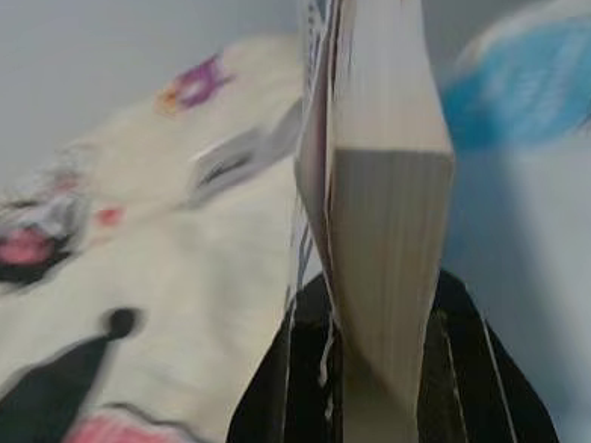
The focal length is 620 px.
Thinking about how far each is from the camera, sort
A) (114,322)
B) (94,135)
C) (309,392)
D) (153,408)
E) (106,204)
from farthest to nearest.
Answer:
(94,135)
(106,204)
(114,322)
(153,408)
(309,392)

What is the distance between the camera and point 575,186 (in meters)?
0.165

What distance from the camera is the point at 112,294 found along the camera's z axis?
0.304 meters

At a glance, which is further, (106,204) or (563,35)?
(106,204)

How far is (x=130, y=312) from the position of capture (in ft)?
0.932

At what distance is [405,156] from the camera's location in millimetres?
73

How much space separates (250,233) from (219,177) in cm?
9.3

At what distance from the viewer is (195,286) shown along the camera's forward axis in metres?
0.285

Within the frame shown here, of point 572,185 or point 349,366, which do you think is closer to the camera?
point 349,366

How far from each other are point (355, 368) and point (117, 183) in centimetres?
57.0

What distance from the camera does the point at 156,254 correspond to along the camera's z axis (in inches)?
12.62

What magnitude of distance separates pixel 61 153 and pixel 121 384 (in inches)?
22.36

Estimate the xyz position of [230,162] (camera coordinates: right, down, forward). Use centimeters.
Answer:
(-4.1, -3.8, 39.5)

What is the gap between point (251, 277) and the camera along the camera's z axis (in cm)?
27.0

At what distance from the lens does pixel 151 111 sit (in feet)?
2.382

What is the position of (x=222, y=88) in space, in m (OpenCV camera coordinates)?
(-0.075, -0.140, 0.648)

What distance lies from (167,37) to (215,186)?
0.484 meters

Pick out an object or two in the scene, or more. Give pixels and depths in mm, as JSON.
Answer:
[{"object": "paperback book", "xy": [384, 164], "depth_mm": 73}]
